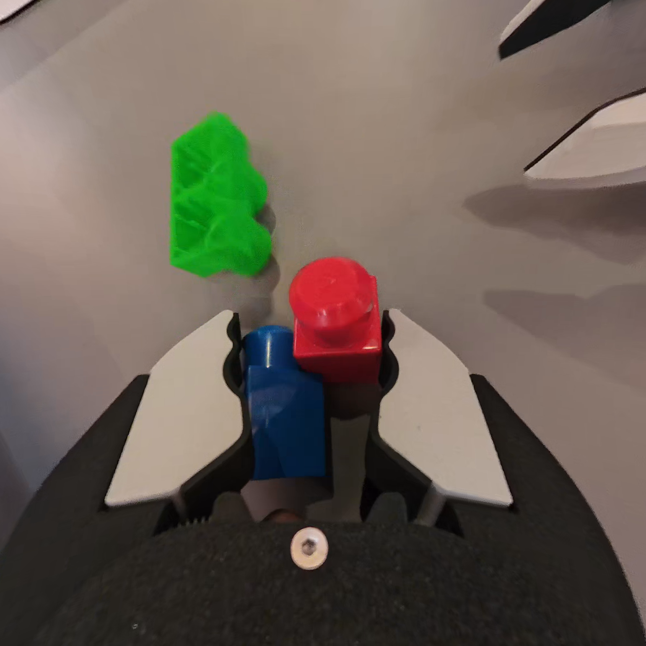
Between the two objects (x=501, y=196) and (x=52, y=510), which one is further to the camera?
(x=501, y=196)

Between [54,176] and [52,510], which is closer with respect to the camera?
[52,510]

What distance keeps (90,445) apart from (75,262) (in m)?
0.159

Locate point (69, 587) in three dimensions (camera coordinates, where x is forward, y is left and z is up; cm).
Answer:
(4.5, 4.0, -4.1)

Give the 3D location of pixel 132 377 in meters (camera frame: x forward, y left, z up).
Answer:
(0.156, 0.099, -0.029)

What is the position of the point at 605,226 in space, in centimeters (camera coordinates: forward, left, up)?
(15.6, -13.7, 4.6)

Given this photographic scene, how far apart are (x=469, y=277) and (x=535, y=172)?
2.26 inches

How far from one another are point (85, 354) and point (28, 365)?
3.3 cm

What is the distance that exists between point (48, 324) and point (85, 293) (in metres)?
0.026

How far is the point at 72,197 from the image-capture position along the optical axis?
192 millimetres

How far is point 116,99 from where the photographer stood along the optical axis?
213 millimetres

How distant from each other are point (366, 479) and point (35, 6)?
42.6 centimetres

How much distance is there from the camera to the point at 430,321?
15.1 centimetres

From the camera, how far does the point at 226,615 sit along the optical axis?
40mm

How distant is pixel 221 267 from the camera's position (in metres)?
0.138

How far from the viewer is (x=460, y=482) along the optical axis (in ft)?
0.204

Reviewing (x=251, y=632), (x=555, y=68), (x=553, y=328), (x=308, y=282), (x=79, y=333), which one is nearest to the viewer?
(x=251, y=632)

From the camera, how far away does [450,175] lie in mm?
172

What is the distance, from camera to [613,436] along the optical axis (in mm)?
130

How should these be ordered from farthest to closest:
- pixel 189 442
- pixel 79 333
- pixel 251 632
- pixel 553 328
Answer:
pixel 79 333 → pixel 553 328 → pixel 189 442 → pixel 251 632

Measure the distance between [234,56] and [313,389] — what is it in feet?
0.767

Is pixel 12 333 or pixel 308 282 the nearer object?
pixel 308 282

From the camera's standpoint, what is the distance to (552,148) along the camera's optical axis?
101mm
